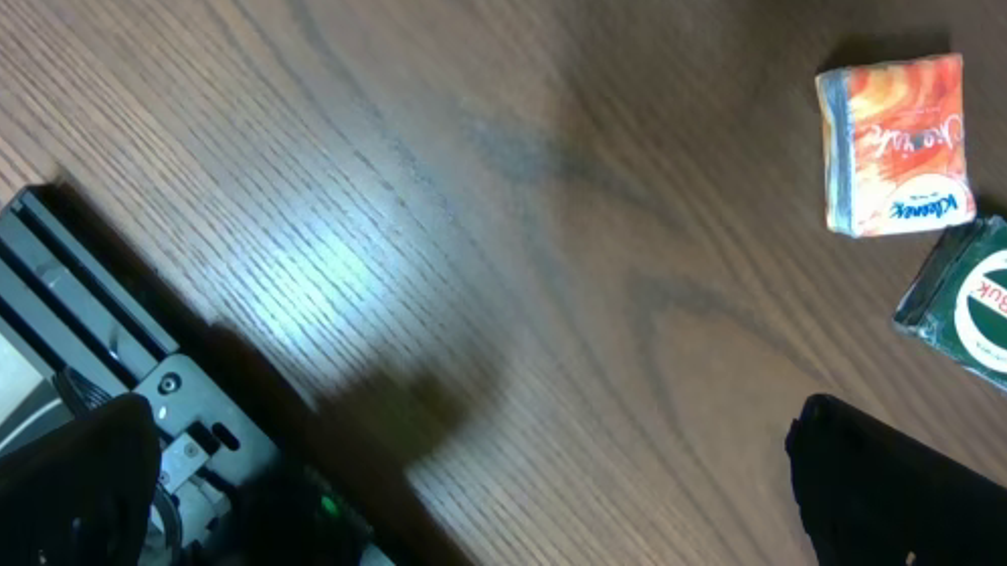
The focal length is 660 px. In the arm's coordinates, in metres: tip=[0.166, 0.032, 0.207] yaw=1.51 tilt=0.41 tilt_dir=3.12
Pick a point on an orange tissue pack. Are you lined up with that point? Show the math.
Orange tissue pack: pixel (892, 104)
Going straight down, the gripper lands at: (471, 251)
Gap right in the image ≈ 0.175 m
Gap up in the image ≈ 0.069 m
Image right, in the arm's axes = (cos(yaw), sin(yaw)) = (cos(1.51), sin(1.51)) = (0.061, 0.998)
Image up, in the arm's axes = (-sin(yaw), cos(yaw)) = (-0.998, 0.061)
Move = gap right · image right + gap up · image up = 0.175 · (0.061, 0.998) + 0.069 · (-0.998, 0.061) = (-0.058, 0.179) m
Target = tip + move = (0.166, 0.032) + (-0.058, 0.179) = (0.108, 0.211) m
Distance to move = √((-0.058)² + 0.179²) = 0.188 m
Lined up (within 0.02 m)? 0.188 ≥ 0.02, so no
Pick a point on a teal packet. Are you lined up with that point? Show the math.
Teal packet: pixel (1003, 302)
Going straight down, the gripper lands at: (471, 251)
Gap right in the image ≈ 0.232 m
Gap up in the image ≈ -0.015 m
Image right, in the arm's axes = (cos(yaw), sin(yaw)) = (cos(1.51), sin(1.51)) = (0.061, 0.998)
Image up, in the arm's axes = (-sin(yaw), cos(yaw)) = (-0.998, 0.061)
Move = gap right · image right + gap up · image up = 0.232 · (0.061, 0.998) + (-0.015) · (-0.998, 0.061) = (0.029, 0.231) m
Target = tip + move = (0.166, 0.032) + (0.029, 0.231) = (0.195, 0.263) m
Distance to move = √(0.029² + 0.231²) = 0.233 m
Lined up (within 0.02 m)? 0.233 ≥ 0.02, so no
